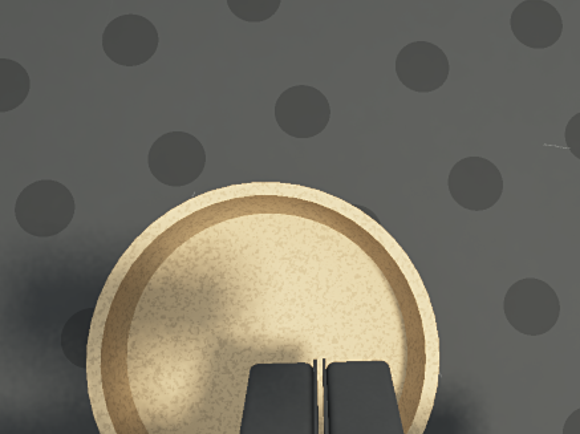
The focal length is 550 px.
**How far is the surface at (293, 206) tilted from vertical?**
5 degrees.

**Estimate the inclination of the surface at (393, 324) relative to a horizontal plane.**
0 degrees.

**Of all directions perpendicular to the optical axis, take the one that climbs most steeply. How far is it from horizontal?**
12 degrees.

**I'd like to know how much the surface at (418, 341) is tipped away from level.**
86 degrees.

